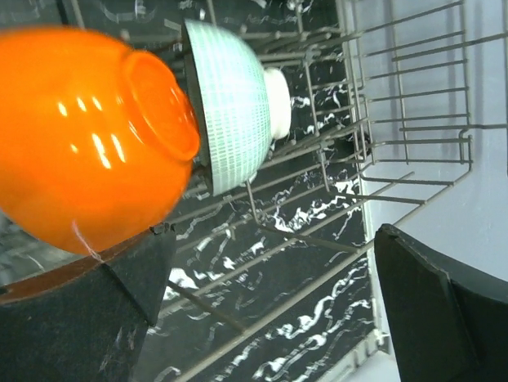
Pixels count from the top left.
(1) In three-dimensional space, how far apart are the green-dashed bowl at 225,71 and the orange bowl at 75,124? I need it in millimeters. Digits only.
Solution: 83
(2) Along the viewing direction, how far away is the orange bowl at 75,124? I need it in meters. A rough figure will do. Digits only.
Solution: 0.14
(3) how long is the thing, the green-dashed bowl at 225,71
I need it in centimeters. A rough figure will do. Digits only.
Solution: 9
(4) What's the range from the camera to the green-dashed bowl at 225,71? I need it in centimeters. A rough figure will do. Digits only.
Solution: 19
